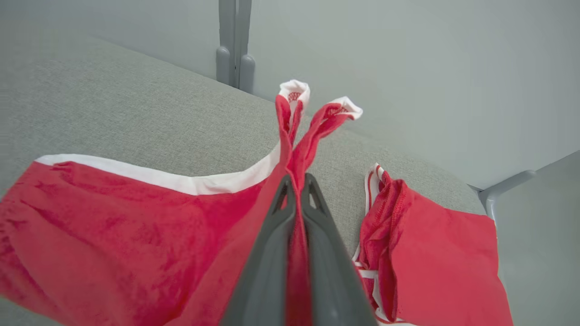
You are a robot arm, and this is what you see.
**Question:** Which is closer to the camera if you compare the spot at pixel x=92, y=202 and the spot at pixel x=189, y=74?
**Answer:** spot at pixel x=92, y=202

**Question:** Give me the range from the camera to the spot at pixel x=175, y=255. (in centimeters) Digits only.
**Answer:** 18

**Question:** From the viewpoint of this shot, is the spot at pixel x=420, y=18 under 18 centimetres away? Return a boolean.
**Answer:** False

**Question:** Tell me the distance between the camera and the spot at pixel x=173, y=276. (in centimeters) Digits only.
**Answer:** 17

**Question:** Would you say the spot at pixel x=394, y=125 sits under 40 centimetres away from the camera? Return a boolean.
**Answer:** False

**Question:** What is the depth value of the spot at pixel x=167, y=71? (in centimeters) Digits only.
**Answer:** 35

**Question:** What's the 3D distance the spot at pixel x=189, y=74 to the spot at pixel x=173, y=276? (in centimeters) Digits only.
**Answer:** 30

